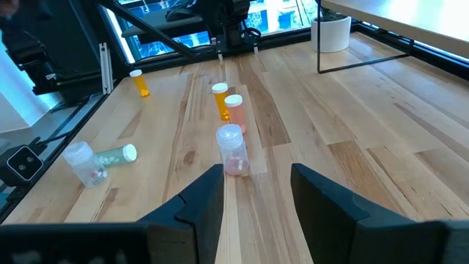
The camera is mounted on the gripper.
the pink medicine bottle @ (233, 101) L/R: left
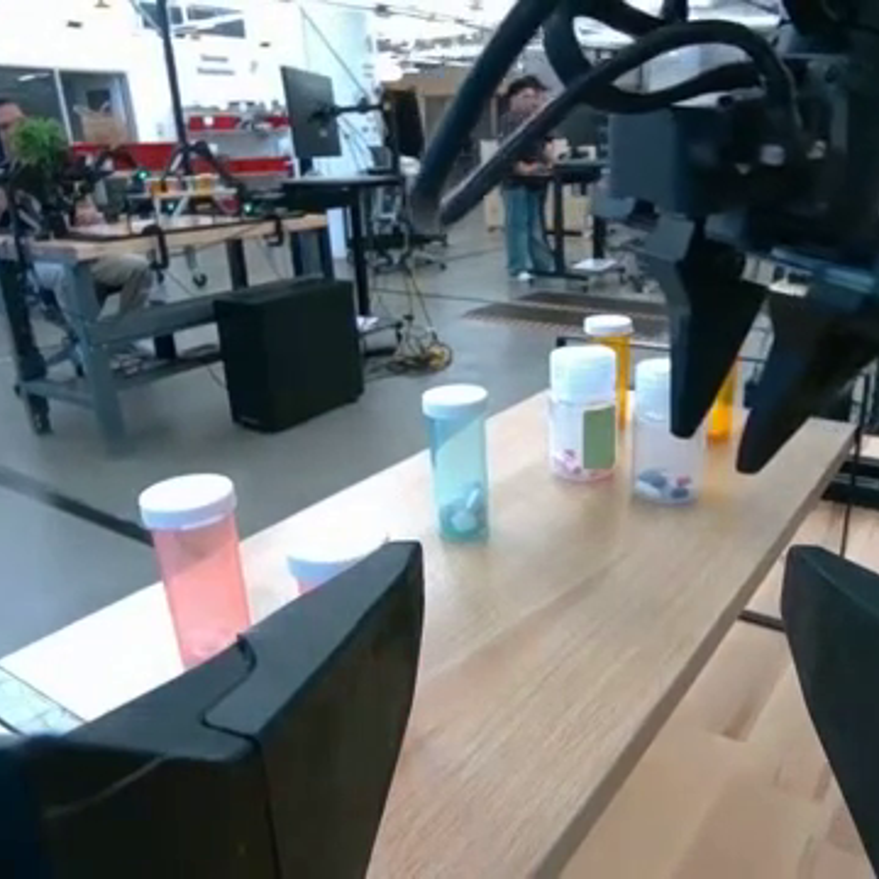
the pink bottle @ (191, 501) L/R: left
